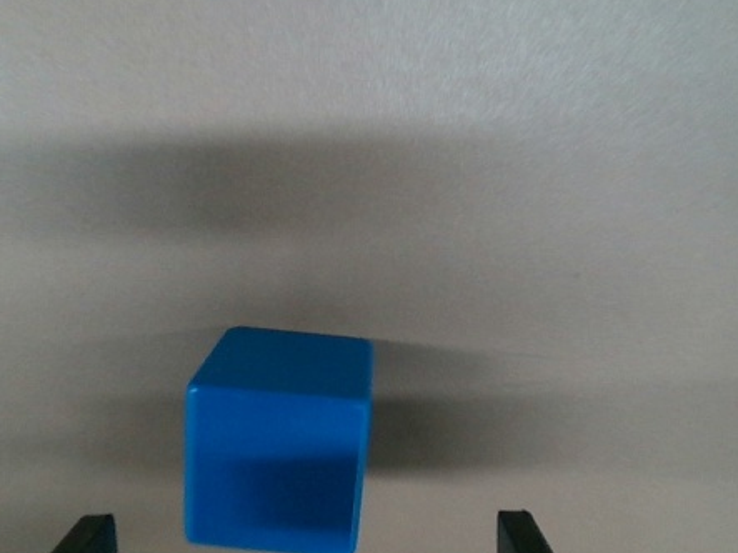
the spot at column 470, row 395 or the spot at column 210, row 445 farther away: the spot at column 470, row 395
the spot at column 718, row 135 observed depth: 199 mm
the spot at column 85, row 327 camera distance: 219 mm
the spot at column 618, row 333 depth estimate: 216 mm
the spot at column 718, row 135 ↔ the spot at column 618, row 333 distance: 68 mm
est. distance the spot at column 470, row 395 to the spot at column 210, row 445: 90 mm
